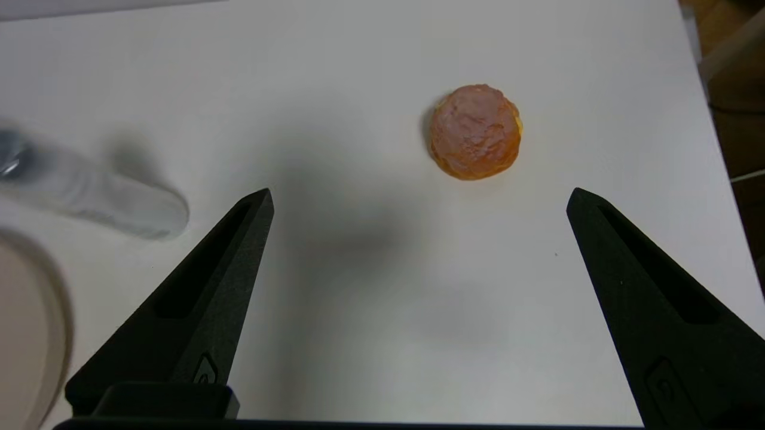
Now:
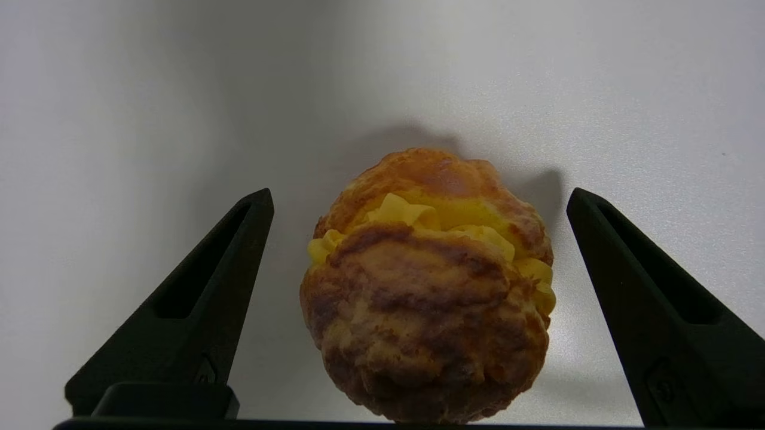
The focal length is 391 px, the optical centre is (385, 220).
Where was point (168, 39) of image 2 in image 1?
[371, 67]
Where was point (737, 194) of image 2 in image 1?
[598, 144]
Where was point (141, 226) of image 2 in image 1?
[343, 130]
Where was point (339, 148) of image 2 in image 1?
[433, 110]
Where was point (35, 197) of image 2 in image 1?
[301, 115]
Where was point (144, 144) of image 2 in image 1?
[353, 100]
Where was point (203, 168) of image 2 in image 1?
[375, 111]
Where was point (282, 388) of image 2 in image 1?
[393, 208]
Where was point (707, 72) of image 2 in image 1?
[579, 98]
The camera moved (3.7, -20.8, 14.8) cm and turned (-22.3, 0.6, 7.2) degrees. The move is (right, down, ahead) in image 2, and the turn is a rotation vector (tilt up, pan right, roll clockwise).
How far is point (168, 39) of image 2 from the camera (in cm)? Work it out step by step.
Match in image 1: (371, 67)
Lens distortion: small
With the camera's turn undone = (371, 67) rotated by (22.3, -0.6, -7.2) degrees = (326, -148)
Disparity in y = -148 - 39 = -187 px
Pixels from centre = -148 - 220 = -368 px
Depth = (focal length · move down - pixels from centre · move ahead) / disparity = (391 · (-20.8) - (-368) · 14.8) / (-187) = (-8132.8 - (-5446.4)) / (-187) = -2686.4 / (-187) = 14.4 cm
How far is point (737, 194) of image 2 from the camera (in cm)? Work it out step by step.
Match in image 1: (598, 144)
Lens distortion: small
With the camera's turn undone = (598, 144) rotated by (22.3, -0.6, -7.2) degrees = (609, -69)
Disparity in y = -69 - 194 = -263 px
Pixels from centre = -69 - 220 = -289 px
Depth = (focal length · move down - pixels from centre · move ahead) / disparity = (391 · (-20.8) - (-289) · 14.8) / (-263) = (-8132.8 - (-4277.2)) / (-263) = -3855.6 / (-263) = 14.7 cm
